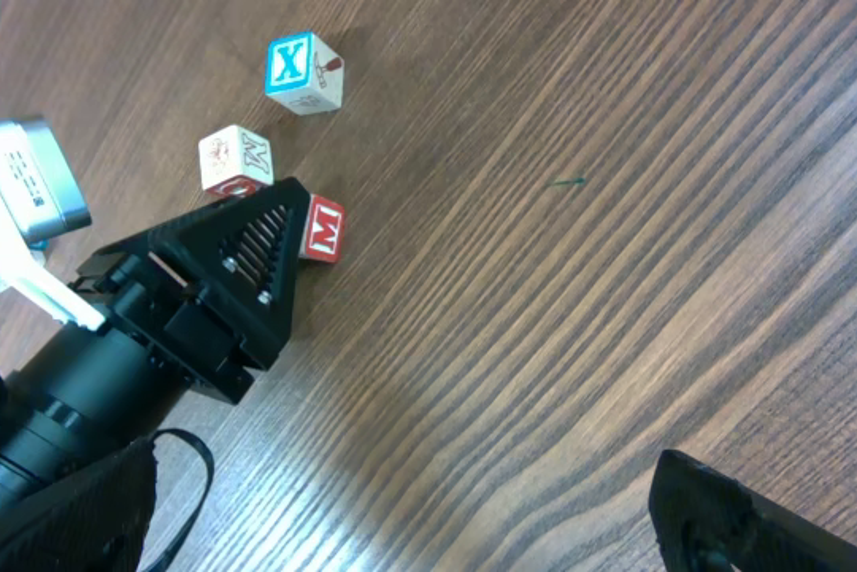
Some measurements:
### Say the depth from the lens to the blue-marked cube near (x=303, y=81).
about 26.0 centimetres

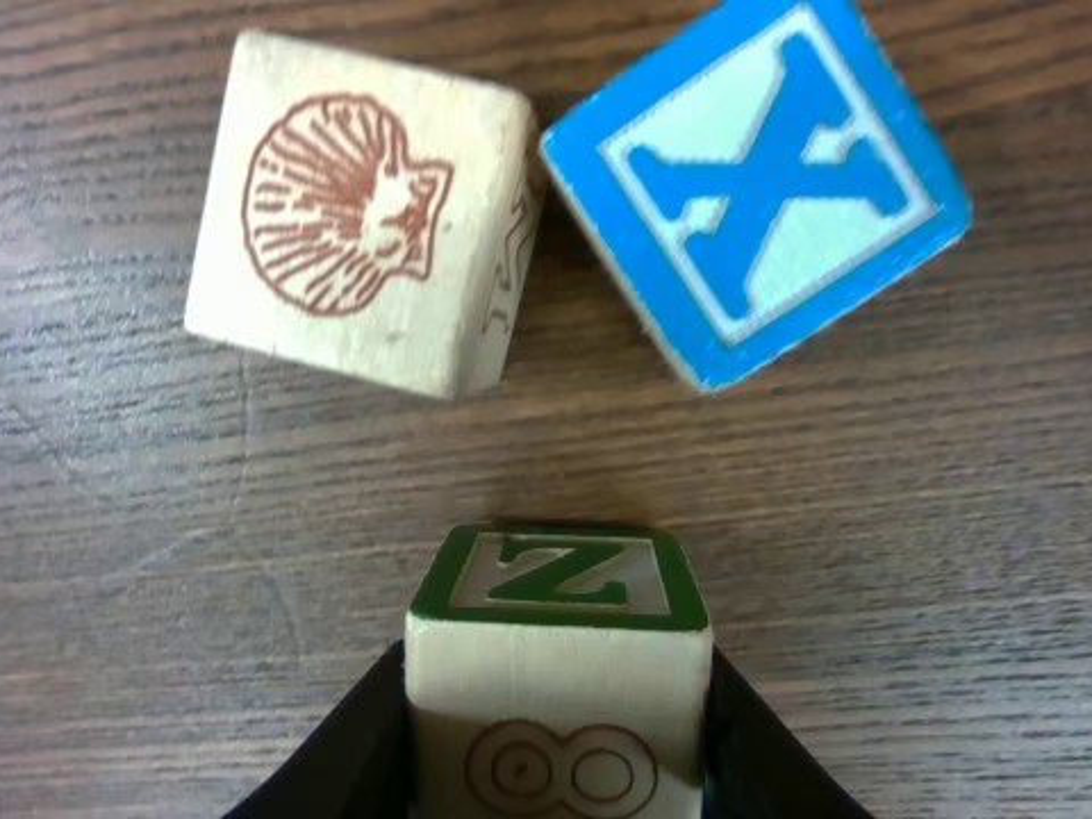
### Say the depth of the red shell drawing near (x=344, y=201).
about 7.1 centimetres

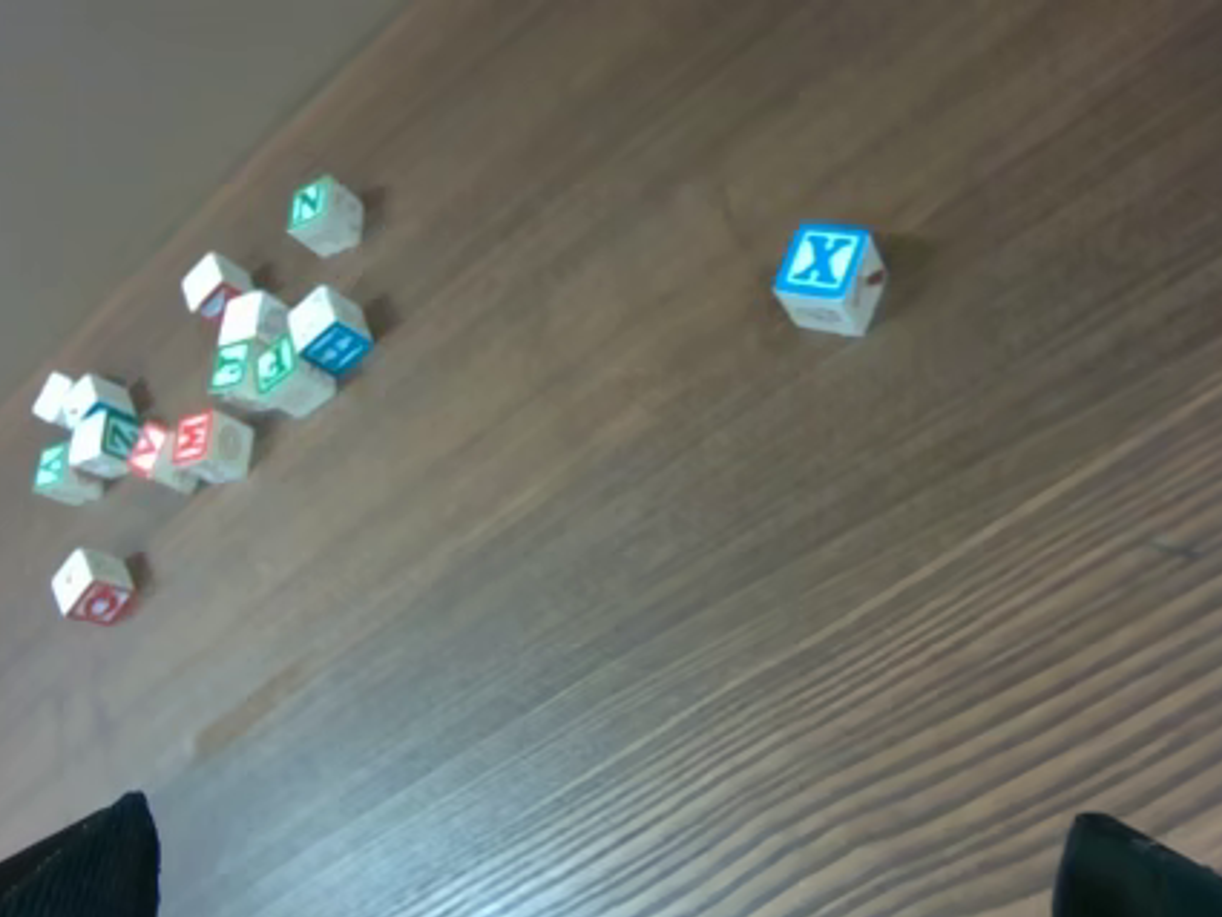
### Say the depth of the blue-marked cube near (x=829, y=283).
about 34.5 centimetres

